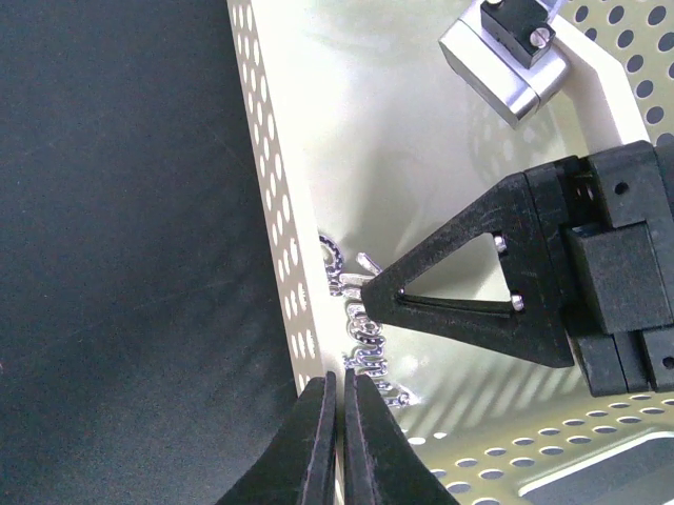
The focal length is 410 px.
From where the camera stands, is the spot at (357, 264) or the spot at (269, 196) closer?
The spot at (269, 196)
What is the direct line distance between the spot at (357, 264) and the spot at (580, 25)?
19.7 centimetres
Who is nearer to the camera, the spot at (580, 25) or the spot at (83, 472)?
The spot at (83, 472)
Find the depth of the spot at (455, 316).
15.1 centimetres
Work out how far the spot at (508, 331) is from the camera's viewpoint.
13.9 centimetres
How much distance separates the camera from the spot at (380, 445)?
6.1 centimetres
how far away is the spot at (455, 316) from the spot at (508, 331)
1.9 centimetres
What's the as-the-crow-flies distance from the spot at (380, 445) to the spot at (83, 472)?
13.6 centimetres
